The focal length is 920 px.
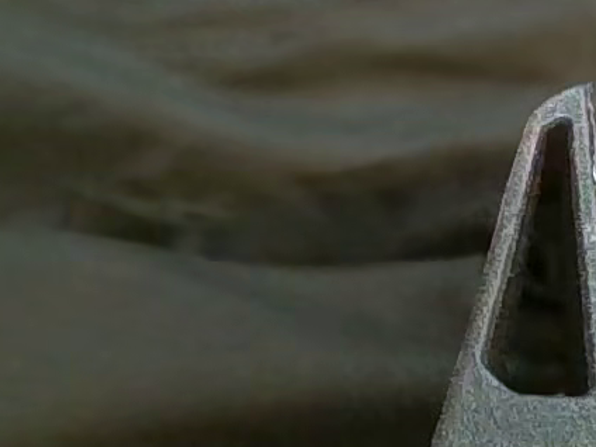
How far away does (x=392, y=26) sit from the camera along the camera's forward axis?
0.283 m

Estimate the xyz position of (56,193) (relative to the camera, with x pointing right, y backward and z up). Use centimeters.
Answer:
(-5.8, -25.1, 0.8)

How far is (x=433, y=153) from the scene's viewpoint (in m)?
0.252

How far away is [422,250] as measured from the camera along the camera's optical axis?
0.254 meters

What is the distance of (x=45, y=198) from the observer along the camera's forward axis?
0.821ft

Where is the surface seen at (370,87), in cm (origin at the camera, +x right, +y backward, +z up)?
(2.2, -27.7, 4.1)

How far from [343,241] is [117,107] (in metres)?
0.068

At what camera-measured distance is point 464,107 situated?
272 millimetres

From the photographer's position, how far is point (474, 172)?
0.835ft

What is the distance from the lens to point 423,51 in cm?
27.8

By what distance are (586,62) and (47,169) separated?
16.3 centimetres

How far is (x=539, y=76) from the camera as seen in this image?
285 millimetres

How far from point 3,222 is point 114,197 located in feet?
0.084

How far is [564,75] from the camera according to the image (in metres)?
0.287

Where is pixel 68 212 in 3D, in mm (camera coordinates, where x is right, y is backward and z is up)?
(-56, -250, 3)
